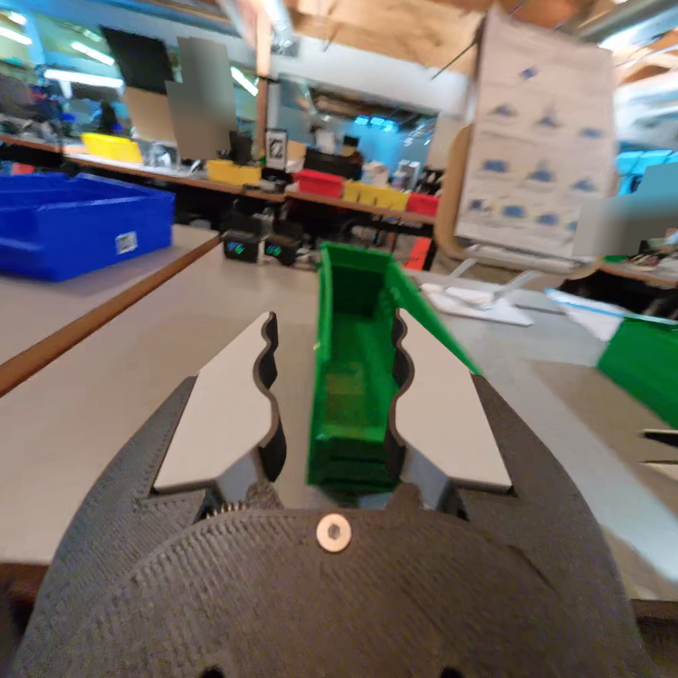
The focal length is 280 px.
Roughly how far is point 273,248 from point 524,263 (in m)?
0.522

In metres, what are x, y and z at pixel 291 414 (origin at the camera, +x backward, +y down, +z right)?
(-0.291, 0.077, -0.049)

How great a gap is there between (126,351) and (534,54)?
85.5 cm

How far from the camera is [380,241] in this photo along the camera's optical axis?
449.4cm

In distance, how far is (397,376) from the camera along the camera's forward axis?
112 millimetres

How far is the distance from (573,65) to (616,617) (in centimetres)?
86.8

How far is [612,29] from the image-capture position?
9.886 feet

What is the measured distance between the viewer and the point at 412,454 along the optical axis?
69 millimetres

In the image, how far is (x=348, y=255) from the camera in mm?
392

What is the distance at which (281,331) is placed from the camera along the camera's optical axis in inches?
16.61

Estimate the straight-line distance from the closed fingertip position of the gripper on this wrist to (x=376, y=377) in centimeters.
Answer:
18.6

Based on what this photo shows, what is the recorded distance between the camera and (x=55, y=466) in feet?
0.678

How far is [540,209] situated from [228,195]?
1.746 m

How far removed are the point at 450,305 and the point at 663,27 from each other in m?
4.657

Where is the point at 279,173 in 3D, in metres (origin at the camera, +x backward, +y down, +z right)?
(-2.607, -1.513, -0.545)

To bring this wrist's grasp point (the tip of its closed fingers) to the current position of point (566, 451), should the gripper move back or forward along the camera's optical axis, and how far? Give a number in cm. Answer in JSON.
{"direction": "forward", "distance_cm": 16.5}

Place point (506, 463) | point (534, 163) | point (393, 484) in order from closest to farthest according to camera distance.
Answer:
point (506, 463) → point (393, 484) → point (534, 163)

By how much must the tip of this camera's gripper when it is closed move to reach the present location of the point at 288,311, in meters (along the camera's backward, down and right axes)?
(-0.326, -0.032, -0.085)

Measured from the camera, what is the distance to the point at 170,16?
16.255ft

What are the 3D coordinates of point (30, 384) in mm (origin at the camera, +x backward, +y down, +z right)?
(-262, 42, -284)

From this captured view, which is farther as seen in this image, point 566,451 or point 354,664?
point 566,451

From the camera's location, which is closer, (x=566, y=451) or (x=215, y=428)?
(x=215, y=428)

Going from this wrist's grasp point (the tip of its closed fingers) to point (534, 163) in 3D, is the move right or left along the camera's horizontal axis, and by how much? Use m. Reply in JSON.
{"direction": "right", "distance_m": 0.360}

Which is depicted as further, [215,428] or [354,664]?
[215,428]

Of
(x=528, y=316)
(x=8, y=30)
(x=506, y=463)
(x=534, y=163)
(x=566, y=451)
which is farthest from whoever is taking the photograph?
(x=8, y=30)

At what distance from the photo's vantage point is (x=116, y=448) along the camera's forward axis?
0.743ft

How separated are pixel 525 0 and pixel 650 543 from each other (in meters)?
5.701
